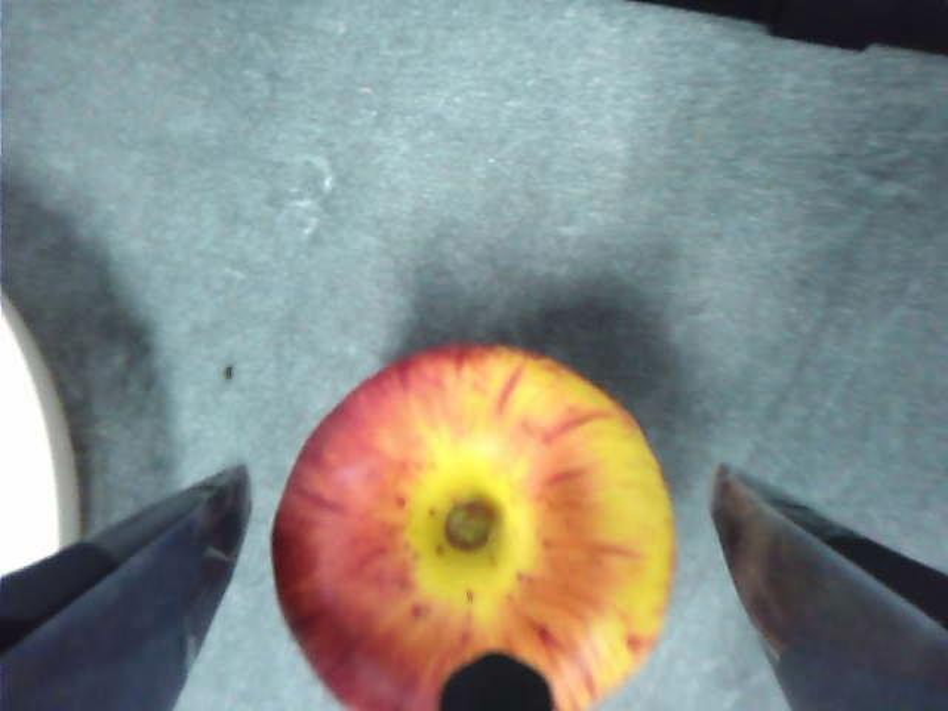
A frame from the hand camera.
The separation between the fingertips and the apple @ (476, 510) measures 2.9 cm.
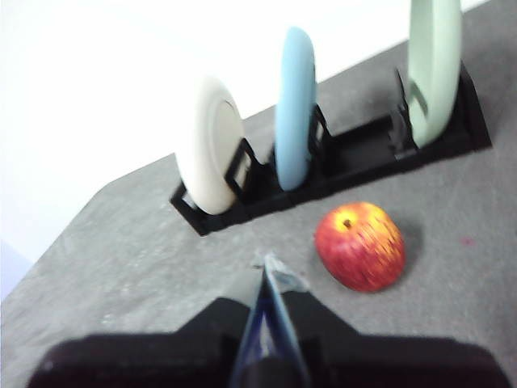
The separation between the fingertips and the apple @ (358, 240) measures 17.5 cm.
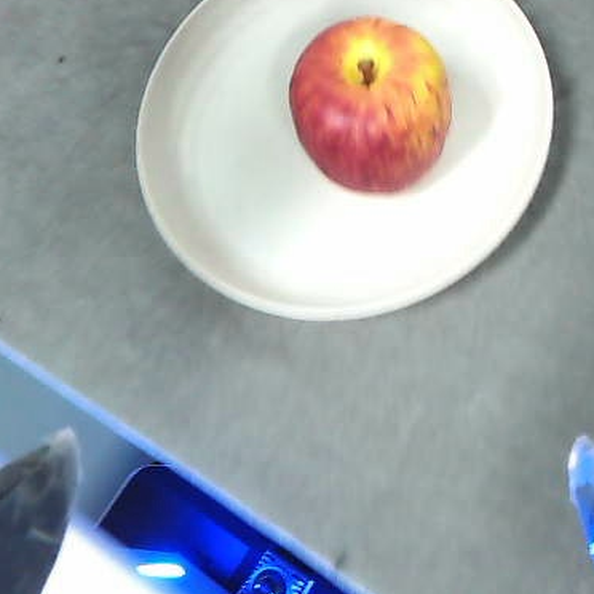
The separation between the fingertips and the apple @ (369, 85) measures 20.7 cm.
